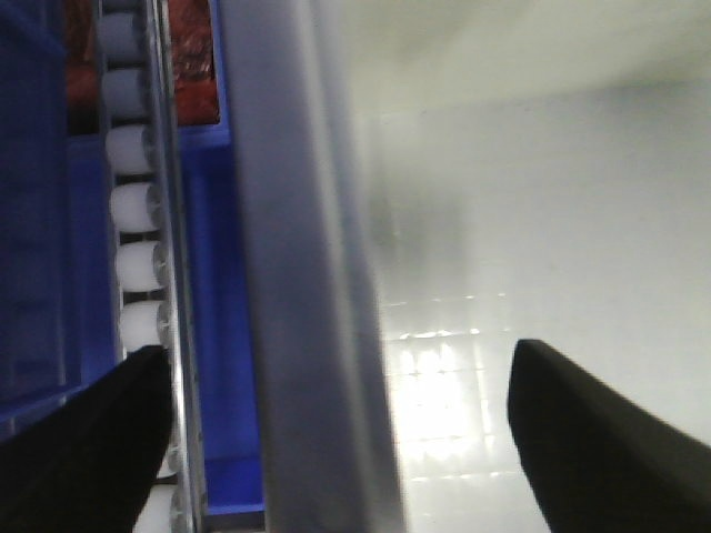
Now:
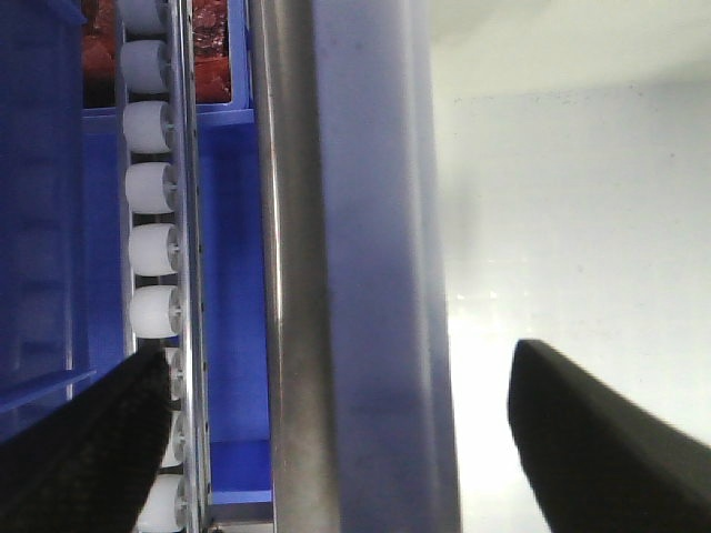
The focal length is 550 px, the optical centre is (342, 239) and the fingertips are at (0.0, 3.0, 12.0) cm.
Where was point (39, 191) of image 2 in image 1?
[27, 215]
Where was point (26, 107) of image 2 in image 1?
[12, 135]
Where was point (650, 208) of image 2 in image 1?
[615, 207]
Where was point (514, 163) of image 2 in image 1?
[483, 170]
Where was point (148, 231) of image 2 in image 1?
[134, 249]
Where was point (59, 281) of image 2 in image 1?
[49, 300]
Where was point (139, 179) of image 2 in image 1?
[123, 199]
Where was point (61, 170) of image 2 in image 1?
[48, 194]
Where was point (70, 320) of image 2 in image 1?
[61, 337]
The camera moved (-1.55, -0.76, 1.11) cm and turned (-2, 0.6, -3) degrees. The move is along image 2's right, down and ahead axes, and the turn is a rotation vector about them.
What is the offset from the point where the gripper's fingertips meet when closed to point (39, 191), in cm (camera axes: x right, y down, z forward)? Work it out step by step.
In image 1: (27, 215)
Lens distortion: small
Corrected for the turn = (27, 215) rotated by (2, -0.6, 3) degrees = (21, 179)
Shift in x = 21 − 39 = -18 px
Pixels from centre = 21 − 342 = -321 px
Depth = (focal length × move right − pixels from centre × move ahead) ÷ shift = (550 × (-1.55) − (-321) × 1.11) ÷ (-18) = (-852.5 − (-356.31)) ÷ (-18) = -496.19 ÷ (-18) = 27.6 cm
Right of the camera ≈ -15.0 cm
Down from the camera ≈ -2.4 cm
From the fingertips = (right, down, depth) − fingertips = (-15.0, -2.4, 27.6) − (0.0, 3.0, 12.0) = (-15.0, -5.4, 15.6) cm
Would closing now pinch that exact spot? no
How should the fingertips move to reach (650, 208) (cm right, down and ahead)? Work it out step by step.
In image 1: (615, 207)
Lens distortion: small
Corrected for the turn = (615, 207) rotated by (2, -0.6, 3) degrees = (610, 202)
Shift in x = 610 − 650 = -40 px
Pixels from centre = 610 − 342 = 268 px
Depth = (focal length × move right − pixels from centre × move ahead) ÷ shift = (550 × (-1.55) − 268 × 1.11) ÷ (-40) = (-852.5 − 297.48) ÷ (-40) = -1149.98 ÷ (-40) = 28.7 cm
Right of the camera = (x − centre x) × depth ÷ focal length = (650 − 342) × 28.7 ÷ 550 = 16.1 cm
Down from the camera = (y − centre y) × depth ÷ focal length = (208 − 239) × 28.7 ÷ 550 = -1.6 cm
From the fingertips = (right, down, depth) − fingertips = (16.1, -1.6, 28.7) − (0.0, 3.0, 12.0) = (16.1, -4.6, 16.7) cm
Would closing now pinch that exact spot? no
